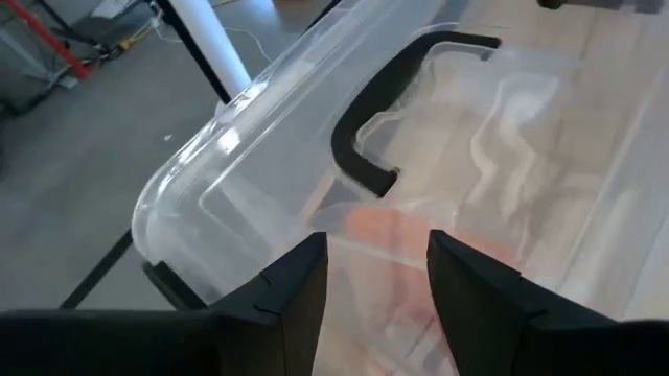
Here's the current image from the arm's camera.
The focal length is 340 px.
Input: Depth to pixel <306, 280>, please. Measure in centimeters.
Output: 7.4
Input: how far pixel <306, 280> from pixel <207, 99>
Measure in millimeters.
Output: 1881
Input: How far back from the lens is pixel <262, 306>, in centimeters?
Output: 6.1
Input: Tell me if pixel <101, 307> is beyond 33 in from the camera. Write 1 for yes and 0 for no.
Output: 1
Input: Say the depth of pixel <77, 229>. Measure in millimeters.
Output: 1478
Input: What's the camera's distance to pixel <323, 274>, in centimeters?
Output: 9.3
